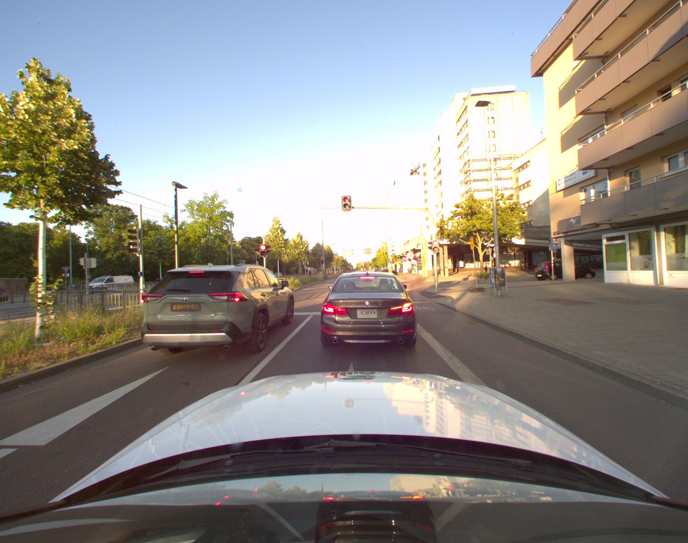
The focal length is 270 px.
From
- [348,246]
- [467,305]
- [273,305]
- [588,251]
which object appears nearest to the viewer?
[273,305]

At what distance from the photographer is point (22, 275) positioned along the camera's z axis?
33.8 m

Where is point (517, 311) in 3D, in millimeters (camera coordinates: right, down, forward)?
(5137, 1169, 8067)

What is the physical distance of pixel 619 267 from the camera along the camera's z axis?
1359cm

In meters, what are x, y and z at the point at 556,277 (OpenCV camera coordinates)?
(16.08, 0.43, 20.51)

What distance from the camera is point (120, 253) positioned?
52263 mm

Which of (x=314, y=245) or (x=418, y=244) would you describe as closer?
(x=418, y=244)

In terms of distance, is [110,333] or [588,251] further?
[588,251]

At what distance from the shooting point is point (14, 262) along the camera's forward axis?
34217mm

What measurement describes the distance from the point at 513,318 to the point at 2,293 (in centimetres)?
2816

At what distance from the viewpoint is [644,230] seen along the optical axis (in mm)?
12410

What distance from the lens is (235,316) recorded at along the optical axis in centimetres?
453

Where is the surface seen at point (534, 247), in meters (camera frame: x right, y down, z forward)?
(26.59, -3.37, 37.86)

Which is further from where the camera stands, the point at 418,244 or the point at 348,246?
the point at 348,246

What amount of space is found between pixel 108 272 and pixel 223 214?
2592cm

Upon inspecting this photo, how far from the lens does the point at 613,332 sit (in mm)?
5243

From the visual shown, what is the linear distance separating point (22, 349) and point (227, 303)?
156 inches

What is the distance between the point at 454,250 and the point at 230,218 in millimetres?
56186

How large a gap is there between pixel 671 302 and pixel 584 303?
1.93 meters

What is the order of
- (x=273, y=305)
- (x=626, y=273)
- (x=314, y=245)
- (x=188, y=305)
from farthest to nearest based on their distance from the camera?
(x=314, y=245) > (x=626, y=273) > (x=273, y=305) > (x=188, y=305)

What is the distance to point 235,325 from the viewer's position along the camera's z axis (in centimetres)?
451

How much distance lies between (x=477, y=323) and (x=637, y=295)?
689 centimetres

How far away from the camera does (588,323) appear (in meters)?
6.04
